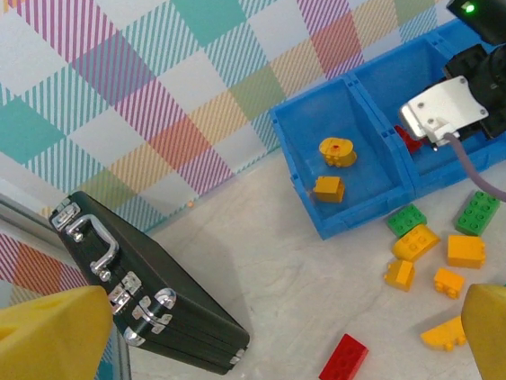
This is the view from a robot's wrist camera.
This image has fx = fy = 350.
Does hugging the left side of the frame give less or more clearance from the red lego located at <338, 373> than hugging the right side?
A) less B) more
B)
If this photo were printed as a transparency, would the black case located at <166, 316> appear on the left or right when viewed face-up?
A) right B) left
B)
